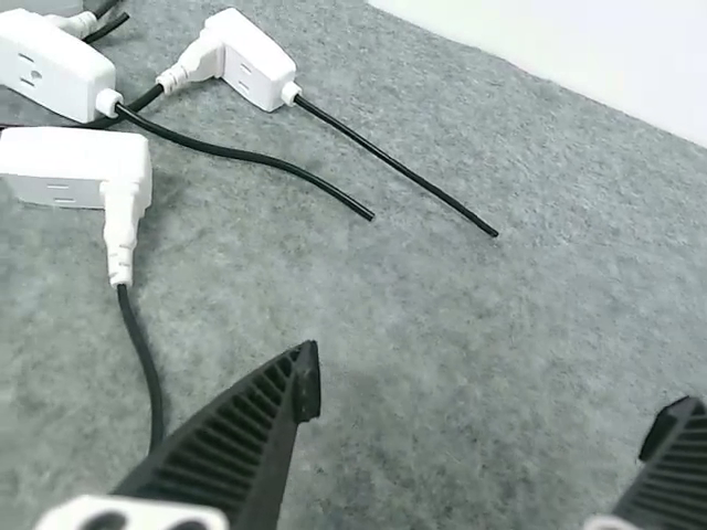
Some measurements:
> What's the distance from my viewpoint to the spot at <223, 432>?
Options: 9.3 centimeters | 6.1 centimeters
9.3 centimeters
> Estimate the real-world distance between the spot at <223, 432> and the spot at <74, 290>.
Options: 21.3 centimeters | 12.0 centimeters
12.0 centimeters
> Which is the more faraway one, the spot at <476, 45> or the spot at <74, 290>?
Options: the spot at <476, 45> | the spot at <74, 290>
the spot at <476, 45>
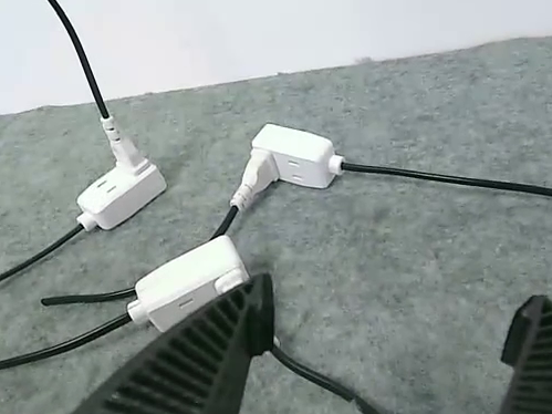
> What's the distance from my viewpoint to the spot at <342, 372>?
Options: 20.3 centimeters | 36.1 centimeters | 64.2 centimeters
20.3 centimeters
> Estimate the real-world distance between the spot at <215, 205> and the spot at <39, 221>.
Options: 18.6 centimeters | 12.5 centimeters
12.5 centimeters
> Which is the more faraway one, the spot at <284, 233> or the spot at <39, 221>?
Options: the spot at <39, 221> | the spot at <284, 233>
the spot at <39, 221>
